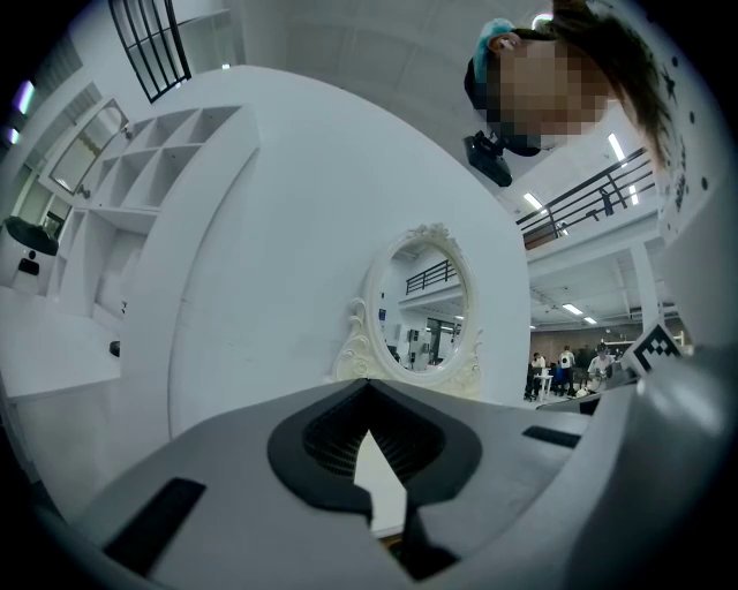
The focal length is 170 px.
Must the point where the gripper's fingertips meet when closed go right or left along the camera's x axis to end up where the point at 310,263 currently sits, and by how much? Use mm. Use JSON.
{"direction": "left", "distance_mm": 230}

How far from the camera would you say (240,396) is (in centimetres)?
49.9

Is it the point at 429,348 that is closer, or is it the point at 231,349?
the point at 231,349

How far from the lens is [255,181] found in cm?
63.8

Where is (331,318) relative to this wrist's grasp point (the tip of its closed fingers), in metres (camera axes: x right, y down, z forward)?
(-0.144, 0.030, 0.519)

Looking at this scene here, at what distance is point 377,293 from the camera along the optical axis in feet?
2.113

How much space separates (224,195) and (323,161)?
497mm

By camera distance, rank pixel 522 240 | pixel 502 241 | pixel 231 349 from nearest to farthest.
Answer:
pixel 231 349 < pixel 502 241 < pixel 522 240

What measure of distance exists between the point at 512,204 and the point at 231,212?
6.479 metres

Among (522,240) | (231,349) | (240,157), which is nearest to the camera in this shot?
(231,349)

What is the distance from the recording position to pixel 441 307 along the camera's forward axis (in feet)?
2.490

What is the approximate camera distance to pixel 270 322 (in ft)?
1.883

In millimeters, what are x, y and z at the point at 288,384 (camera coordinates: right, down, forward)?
(-285, 317, 553)

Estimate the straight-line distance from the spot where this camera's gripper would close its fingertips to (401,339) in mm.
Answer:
591

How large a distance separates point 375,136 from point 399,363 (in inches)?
50.06

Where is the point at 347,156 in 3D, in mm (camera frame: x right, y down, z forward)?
(-111, -741, 774)

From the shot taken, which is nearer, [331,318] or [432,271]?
[331,318]

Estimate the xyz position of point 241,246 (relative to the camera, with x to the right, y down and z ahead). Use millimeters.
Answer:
(-501, -198, 587)

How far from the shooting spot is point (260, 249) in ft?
1.979

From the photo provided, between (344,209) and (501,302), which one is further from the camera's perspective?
(501,302)

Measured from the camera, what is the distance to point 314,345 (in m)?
0.599

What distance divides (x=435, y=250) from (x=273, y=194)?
2.583 ft

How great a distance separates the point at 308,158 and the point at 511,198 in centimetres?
586.0

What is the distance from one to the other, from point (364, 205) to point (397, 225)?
173mm

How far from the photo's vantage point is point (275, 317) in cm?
58.1

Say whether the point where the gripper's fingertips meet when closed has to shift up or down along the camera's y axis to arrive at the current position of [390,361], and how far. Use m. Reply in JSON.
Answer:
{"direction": "down", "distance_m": 0.185}

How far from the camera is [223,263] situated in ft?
1.831
